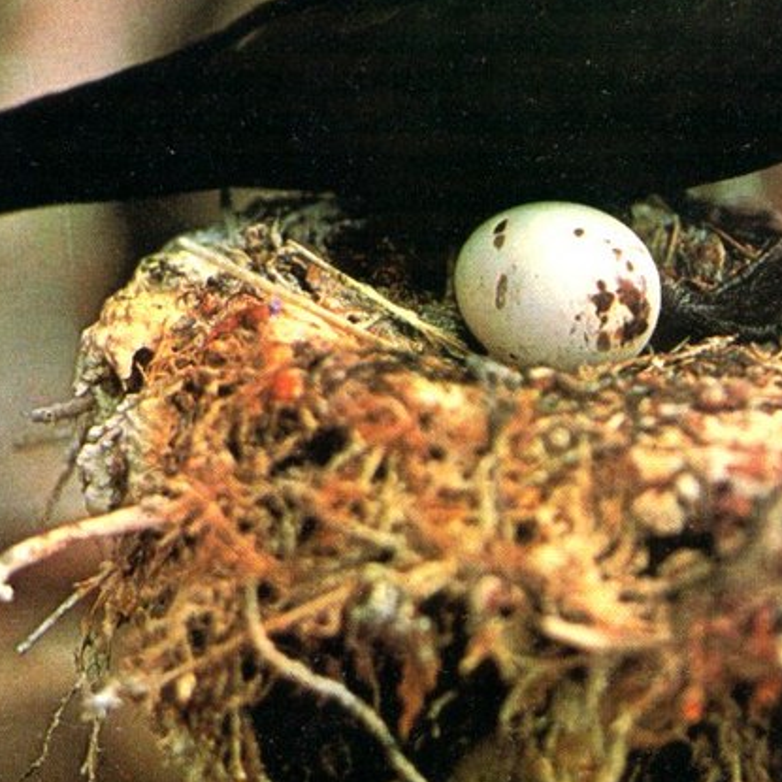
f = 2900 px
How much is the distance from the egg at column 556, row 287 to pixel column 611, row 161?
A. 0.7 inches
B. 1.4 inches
B
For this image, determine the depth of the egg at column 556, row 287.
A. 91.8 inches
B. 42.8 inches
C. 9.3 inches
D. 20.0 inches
D
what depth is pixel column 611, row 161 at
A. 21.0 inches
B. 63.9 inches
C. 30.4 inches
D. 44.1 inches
A
